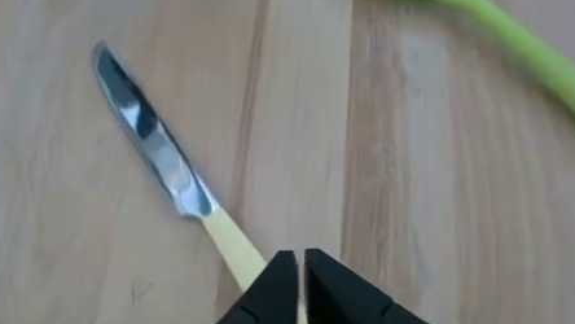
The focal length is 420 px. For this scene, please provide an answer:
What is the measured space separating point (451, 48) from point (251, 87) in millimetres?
97

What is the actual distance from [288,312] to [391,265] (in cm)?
10.8

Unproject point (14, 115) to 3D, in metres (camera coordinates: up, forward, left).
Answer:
(0.021, 0.186, 0.126)

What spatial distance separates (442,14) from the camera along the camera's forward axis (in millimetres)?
216

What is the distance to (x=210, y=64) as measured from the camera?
20.0 centimetres

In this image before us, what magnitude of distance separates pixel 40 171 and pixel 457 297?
0.181 m

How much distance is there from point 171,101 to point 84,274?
8.4 centimetres

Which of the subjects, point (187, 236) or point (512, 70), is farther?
point (512, 70)

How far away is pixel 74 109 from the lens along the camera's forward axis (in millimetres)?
188

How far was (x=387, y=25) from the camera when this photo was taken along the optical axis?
21.3 centimetres

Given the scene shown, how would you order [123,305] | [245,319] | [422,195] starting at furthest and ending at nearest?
[422,195] > [123,305] > [245,319]

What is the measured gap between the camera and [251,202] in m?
0.175

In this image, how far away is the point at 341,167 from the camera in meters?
0.183

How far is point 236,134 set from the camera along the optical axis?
0.187 meters

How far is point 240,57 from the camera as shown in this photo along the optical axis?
20.2 cm

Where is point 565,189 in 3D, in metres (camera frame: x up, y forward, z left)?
(-0.012, 0.184, -0.116)

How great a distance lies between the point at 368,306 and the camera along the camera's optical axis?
0.238 ft

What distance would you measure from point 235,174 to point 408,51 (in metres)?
0.102

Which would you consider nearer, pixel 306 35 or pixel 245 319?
pixel 245 319

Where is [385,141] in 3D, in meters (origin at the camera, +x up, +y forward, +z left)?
(0.008, 0.189, -0.042)

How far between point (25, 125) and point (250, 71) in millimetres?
107

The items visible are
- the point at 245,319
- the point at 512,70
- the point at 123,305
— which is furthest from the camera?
the point at 512,70

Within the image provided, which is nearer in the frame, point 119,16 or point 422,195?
point 422,195
